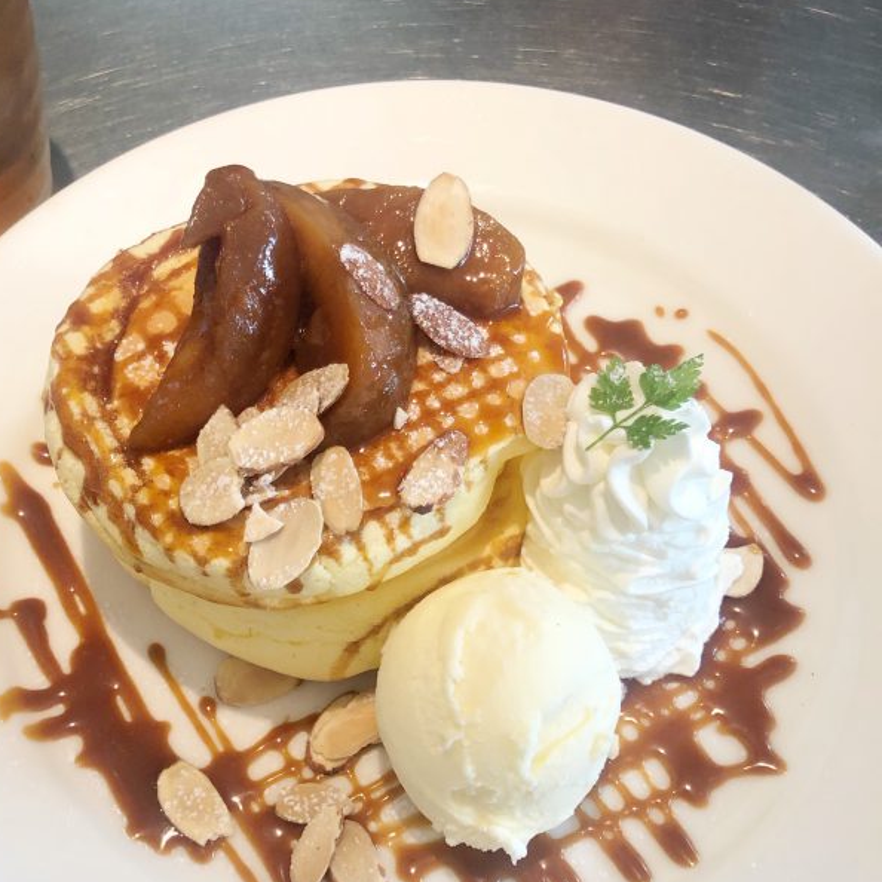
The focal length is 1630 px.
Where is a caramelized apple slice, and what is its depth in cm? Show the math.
Location: (227, 312)
Edge pixels: (184, 443), (266, 190)
Size in the image = √((266 - 184)² + (443 - 190)²) = 266 px
Actual size ≈ 5.4 cm
Depth = focal length · actual size / size in the image = 1630 · 5.4 / 266 = 33.1 cm
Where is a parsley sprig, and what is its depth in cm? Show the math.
Location: (651, 404)
Edge pixels: (585, 444), (700, 377)
Size in the image = √((700 - 585)² + (444 - 377)²) = 133 px
Actual size ≈ 2.6 cm
Depth = focal length · actual size / size in the image = 1630 · 2.6 / 133 = 31.9 cm
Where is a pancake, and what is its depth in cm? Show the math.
Location: (342, 566)
Edge pixels: (46, 429), (520, 515)
Size in the image = √((520 - 46)² + (515 - 429)²) = 482 px
Actual size ≈ 10.3 cm
Depth = focal length · actual size / size in the image = 1630 · 10.3 / 482 = 34.8 cm
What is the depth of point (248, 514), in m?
0.33
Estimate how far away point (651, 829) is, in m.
0.34
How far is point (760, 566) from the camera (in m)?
0.36
